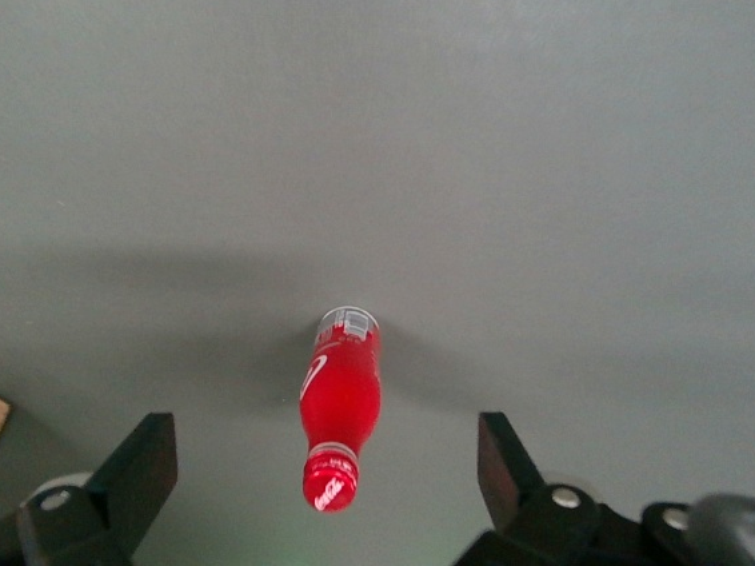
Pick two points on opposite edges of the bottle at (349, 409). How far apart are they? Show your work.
True size ~ 4.6 cm
Endpoints: (300, 409), (379, 409)
Size in pixels = 379 - 300 = 79 px
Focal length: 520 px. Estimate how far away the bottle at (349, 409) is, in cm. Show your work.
Depth = focal length * true size / size in pixels = 520 * 4.6 / 79 = 30.3 cm
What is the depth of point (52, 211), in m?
0.403
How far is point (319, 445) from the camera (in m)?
0.259
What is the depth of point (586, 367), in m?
0.433
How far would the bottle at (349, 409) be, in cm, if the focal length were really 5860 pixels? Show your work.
Depth = focal length * true size / size in pixels = 5860 * 4.6 / 79 = 341.2 cm
